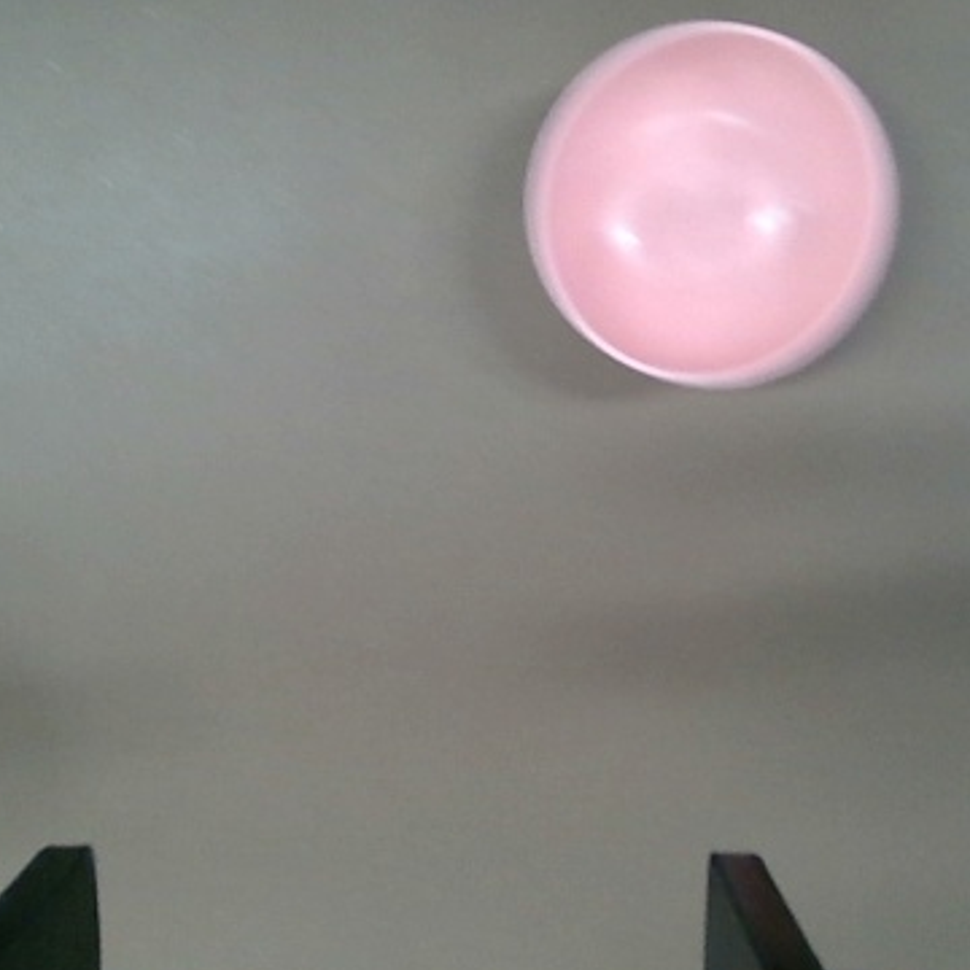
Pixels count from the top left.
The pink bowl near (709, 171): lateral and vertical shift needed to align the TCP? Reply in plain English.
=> Go 0.110 m right and 0.164 m up.
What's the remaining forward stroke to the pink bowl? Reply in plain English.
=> 0.294 m along the approach axis.
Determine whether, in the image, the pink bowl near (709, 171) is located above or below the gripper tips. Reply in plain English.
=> In the image, the pink bowl near (709, 171) is above the gripper tips.
